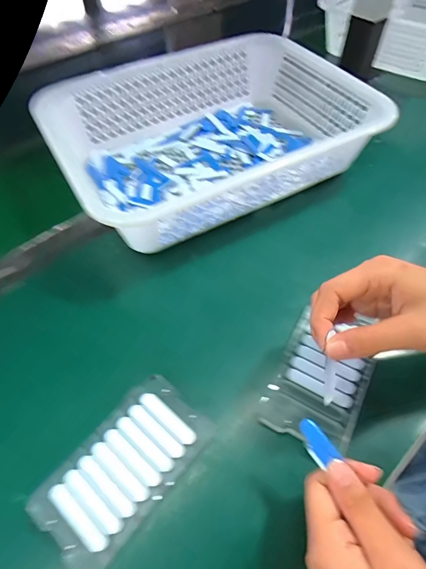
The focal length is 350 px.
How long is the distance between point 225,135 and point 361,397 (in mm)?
383

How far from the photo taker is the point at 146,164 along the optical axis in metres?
0.457

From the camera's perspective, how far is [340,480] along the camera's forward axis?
203mm

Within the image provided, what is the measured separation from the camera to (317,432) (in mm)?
221

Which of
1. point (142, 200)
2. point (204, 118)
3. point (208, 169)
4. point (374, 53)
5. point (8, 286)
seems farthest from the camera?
point (374, 53)

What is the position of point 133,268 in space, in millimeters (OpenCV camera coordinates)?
(-85, -17, 369)

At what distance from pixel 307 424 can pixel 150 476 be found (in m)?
0.116

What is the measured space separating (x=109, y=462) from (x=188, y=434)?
0.192ft

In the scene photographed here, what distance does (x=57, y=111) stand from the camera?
0.410 meters

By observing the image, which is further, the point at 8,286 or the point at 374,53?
the point at 374,53

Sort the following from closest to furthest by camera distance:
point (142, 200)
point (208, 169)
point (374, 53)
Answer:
point (142, 200), point (208, 169), point (374, 53)

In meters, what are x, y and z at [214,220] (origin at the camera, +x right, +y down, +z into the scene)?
(0.002, -0.069, 0.374)

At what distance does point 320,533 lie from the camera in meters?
0.193

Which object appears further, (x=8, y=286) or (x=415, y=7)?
(x=415, y=7)

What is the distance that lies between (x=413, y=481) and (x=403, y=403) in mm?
125

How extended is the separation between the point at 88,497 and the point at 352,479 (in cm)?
17.3

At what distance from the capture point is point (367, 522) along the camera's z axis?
18.8 centimetres

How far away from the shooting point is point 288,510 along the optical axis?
0.789ft

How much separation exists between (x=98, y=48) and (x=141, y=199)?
2.022ft

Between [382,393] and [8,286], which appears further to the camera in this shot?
[8,286]

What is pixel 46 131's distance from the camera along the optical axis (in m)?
0.376

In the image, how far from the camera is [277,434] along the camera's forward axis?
271 mm

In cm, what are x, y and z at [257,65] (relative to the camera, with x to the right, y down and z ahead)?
(6.7, -32.8, 52.0)
